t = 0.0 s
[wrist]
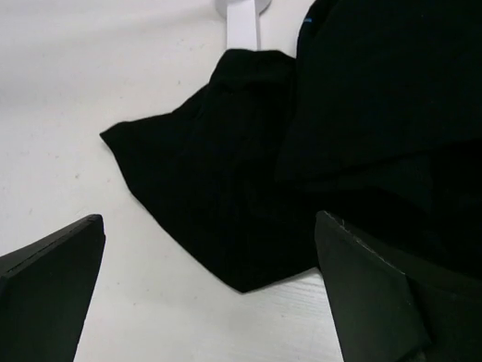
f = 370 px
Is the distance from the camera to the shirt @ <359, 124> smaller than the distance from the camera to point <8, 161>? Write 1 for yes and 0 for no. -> 1
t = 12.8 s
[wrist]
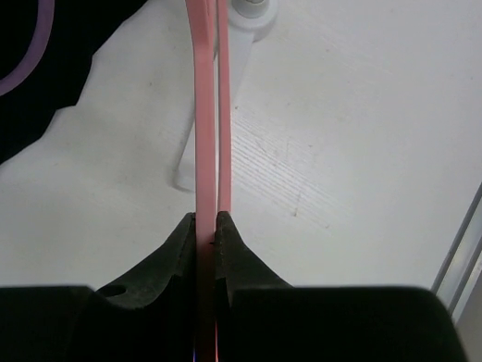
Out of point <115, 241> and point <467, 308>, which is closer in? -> Point <115, 241>.
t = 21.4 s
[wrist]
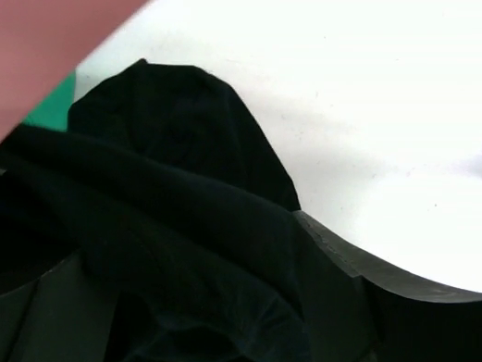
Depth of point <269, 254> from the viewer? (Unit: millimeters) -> ~166 mm.
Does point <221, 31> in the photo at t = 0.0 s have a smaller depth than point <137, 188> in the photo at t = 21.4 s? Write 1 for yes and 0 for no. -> 0
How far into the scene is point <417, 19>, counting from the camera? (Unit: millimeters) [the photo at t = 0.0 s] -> ~257 mm.
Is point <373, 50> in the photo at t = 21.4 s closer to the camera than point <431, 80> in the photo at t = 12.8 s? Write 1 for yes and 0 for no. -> 1
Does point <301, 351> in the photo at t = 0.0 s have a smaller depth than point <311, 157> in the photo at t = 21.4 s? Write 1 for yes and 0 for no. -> 1
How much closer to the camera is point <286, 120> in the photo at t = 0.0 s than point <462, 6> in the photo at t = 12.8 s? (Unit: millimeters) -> 133 mm.
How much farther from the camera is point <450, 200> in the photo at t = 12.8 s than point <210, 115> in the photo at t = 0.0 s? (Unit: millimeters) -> 116 mm.
